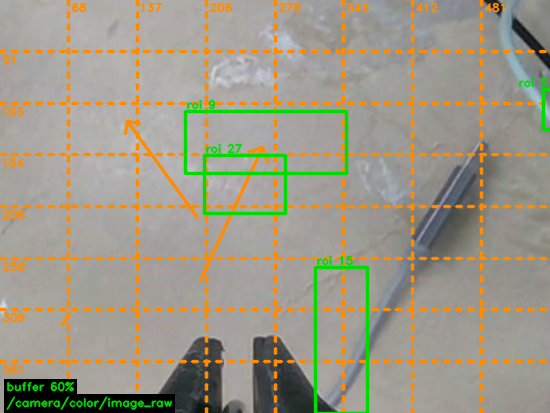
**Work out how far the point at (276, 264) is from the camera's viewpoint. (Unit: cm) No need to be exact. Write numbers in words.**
thirty-one centimetres

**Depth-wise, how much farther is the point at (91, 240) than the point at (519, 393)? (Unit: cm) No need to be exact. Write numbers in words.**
five centimetres

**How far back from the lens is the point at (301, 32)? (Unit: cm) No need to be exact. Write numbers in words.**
thirty-two centimetres

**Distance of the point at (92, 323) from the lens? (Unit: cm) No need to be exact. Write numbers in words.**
thirty-three centimetres

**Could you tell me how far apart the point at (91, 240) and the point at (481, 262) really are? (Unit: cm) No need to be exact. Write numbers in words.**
seventeen centimetres

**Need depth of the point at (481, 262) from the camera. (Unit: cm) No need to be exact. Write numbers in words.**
thirty centimetres

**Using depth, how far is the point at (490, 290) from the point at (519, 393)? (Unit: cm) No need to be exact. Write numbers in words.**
four centimetres

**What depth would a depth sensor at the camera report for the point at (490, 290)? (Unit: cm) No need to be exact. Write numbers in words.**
twenty-nine centimetres

